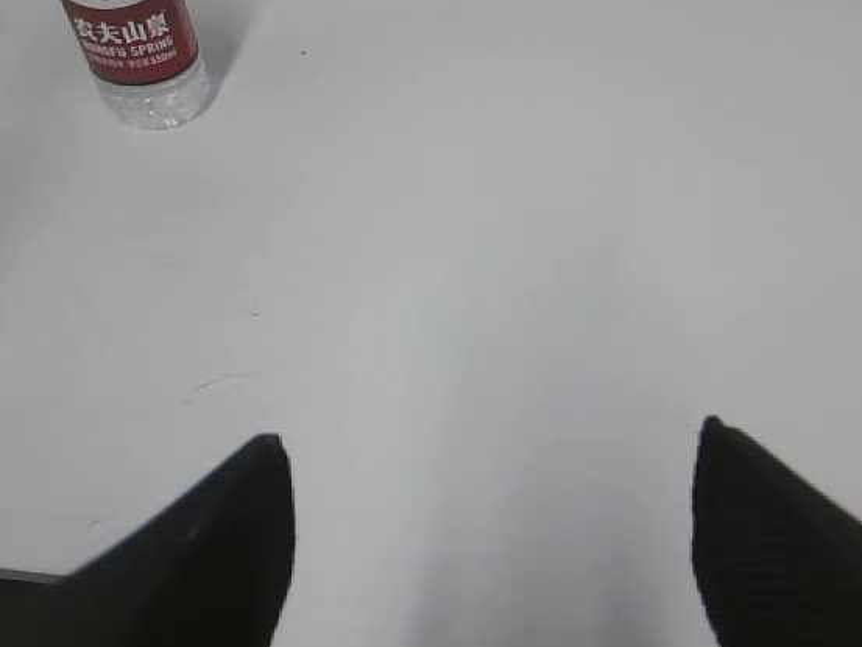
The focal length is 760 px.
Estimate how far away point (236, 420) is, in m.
0.353
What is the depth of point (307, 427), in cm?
35.3
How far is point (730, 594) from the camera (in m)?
0.106
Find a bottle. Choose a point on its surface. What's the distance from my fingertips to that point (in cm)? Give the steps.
Where the fingertips would meet: at (495, 478), depth: about 12.1 cm
Bottle: at (137, 50), depth: about 41.0 cm
Forward = object depth - fingertip depth = 41.0 - 12.1 = 28.9 cm
Right of the fingertips: about -19.2 cm
Down from the fingertips: about -16.7 cm
Straight-line distance = sqrt(forward^2 + right^2 + down^2) = sqrt(28.9^2 + (-19.2)^2 + (-16.7)^2) = 38.5 cm
